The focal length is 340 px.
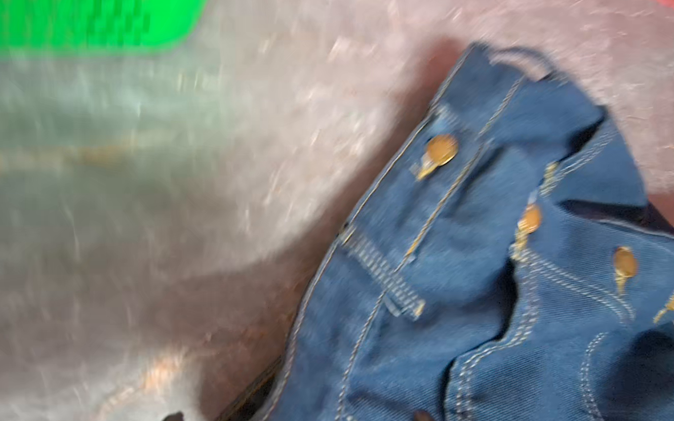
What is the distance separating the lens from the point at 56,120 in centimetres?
14.8

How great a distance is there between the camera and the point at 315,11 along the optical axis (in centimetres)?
23.6

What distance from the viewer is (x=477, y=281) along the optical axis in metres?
0.21

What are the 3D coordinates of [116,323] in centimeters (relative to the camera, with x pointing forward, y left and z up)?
(13.9, 9.9, -4.7)

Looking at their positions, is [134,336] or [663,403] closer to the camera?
[134,336]

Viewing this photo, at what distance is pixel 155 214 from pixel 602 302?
0.868 ft

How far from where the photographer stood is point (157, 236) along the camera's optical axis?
15.6 cm

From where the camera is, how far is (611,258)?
9.36 inches

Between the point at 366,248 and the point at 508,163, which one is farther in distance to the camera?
the point at 508,163

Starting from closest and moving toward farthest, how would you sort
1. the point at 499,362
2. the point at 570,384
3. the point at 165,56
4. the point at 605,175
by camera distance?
the point at 165,56, the point at 499,362, the point at 570,384, the point at 605,175

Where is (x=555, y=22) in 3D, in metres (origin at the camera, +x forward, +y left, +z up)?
(0.369, -0.206, 0.167)

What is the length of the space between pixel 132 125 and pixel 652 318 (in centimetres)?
35.5

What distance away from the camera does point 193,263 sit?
161 millimetres

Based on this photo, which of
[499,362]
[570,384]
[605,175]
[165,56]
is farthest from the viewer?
[605,175]

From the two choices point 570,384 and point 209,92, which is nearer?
point 209,92

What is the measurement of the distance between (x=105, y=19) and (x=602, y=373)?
0.36 meters

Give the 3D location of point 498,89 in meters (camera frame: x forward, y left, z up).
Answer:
(0.232, -0.098, 0.069)

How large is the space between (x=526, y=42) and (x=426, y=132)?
19.1 centimetres

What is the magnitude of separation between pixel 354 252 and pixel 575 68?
1.051 feet

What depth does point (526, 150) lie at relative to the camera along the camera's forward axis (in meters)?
0.23

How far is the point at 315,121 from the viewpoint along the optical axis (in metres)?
0.21

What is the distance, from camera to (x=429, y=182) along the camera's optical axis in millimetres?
207

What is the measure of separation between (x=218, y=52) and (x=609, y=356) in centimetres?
33.9
